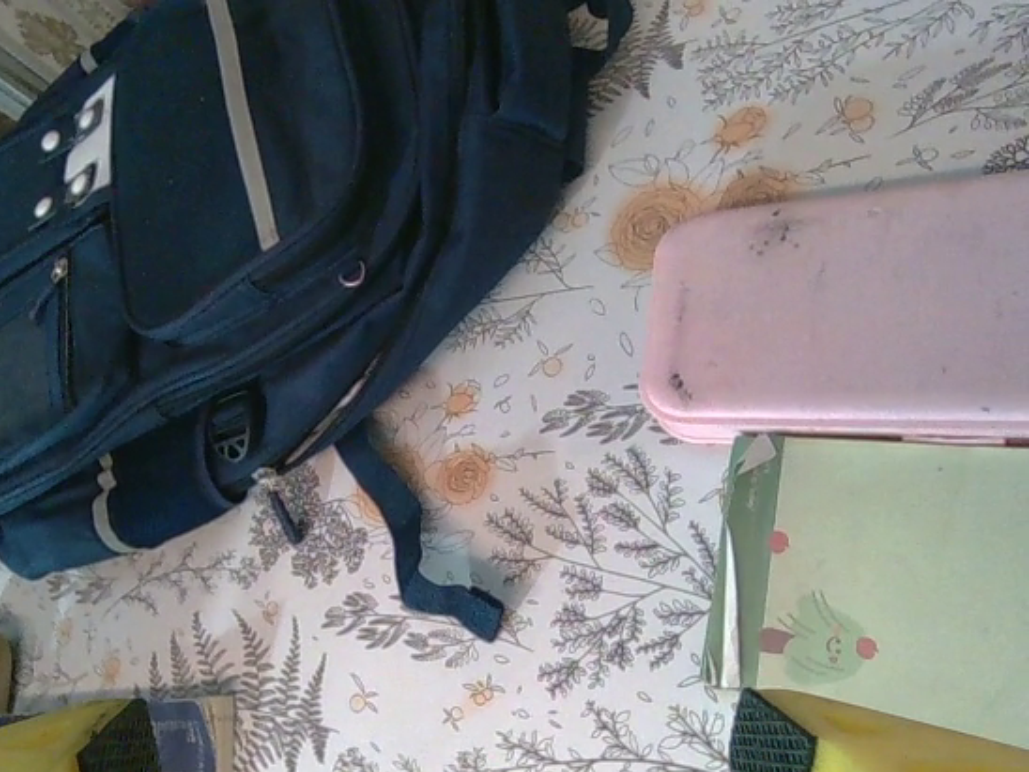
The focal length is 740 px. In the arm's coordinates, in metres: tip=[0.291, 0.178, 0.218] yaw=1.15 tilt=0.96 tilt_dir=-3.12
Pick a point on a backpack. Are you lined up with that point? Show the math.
Backpack: pixel (243, 216)
Going straight down, the gripper lands at: (741, 739)
Error right in the image ≈ -0.171 m
Error up in the image ≈ 0.238 m
Image right, in the arm's axes = (cos(yaw), sin(yaw)) = (cos(1.15), sin(1.15)) = (0.408, 0.913)
Image up, in the arm's axes = (-sin(yaw), cos(yaw)) = (-0.913, 0.408)
Move = error right · image right + error up · image up = -0.171 · (0.408, 0.913) + 0.238 · (-0.913, 0.408) = (-0.287, -0.059) m
New position = tip + move = (0.291, 0.178) + (-0.287, -0.059) = (0.004, 0.119) m
Distance to move = √((-0.287)² + (-0.059)²) = 0.293 m
Lined up (within 0.02 m)? 0.293 ≥ 0.02, so no
